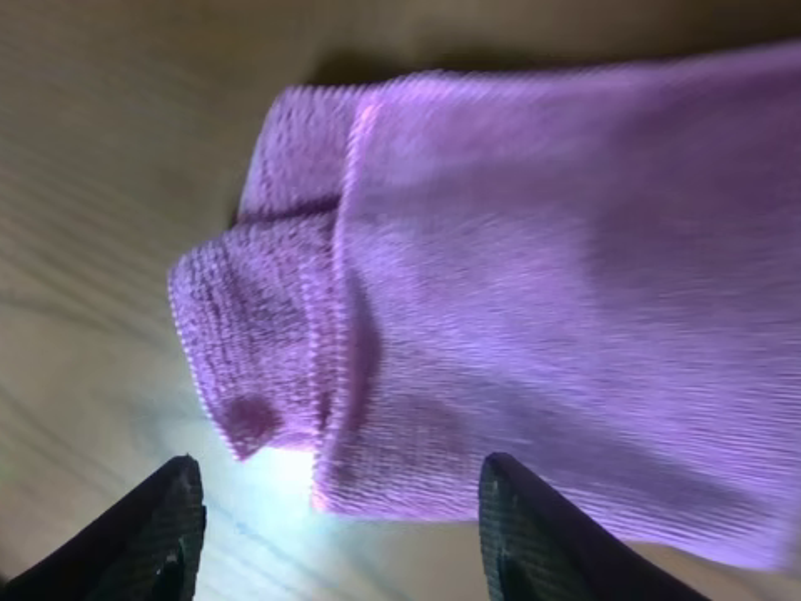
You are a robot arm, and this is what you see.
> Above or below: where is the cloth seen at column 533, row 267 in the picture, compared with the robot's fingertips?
The cloth seen at column 533, row 267 appears above the robot's fingertips in the picture.
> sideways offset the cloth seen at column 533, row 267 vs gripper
Roughly 5.4 centimeters right for the cloth seen at column 533, row 267.
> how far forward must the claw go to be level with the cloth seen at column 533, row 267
Close to 6.6 centimeters.
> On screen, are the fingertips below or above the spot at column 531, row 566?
In the photo, the fingertips are above the spot at column 531, row 566.
